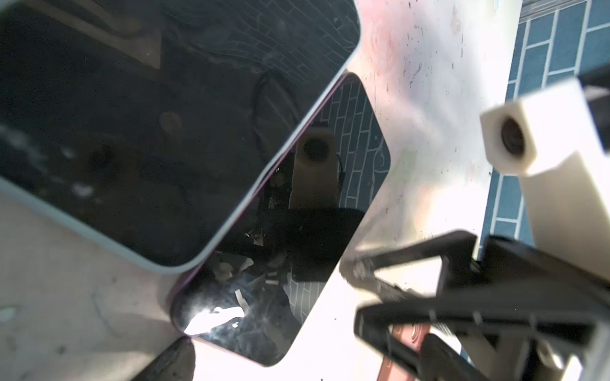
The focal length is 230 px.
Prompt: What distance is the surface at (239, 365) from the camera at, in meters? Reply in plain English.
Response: The surface at (239, 365) appears at a camera distance of 0.11 m.

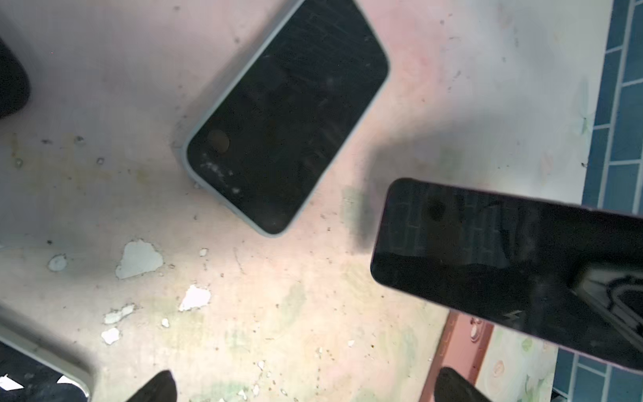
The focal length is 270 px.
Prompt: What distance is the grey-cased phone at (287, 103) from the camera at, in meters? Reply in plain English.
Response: The grey-cased phone at (287, 103) appears at a camera distance of 0.16 m.

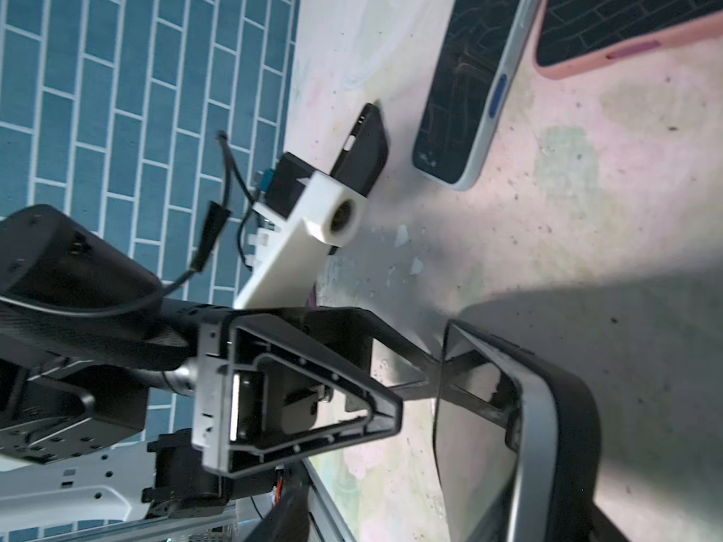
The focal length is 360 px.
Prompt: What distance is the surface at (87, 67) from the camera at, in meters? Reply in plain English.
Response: The surface at (87, 67) appears at a camera distance of 0.66 m.

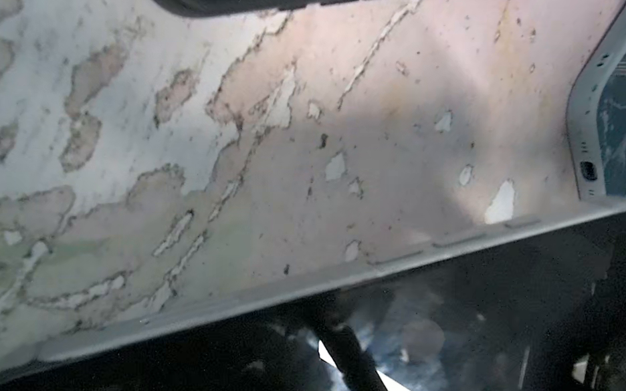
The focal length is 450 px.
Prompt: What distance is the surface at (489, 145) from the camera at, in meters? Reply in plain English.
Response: The surface at (489, 145) appears at a camera distance of 0.18 m.

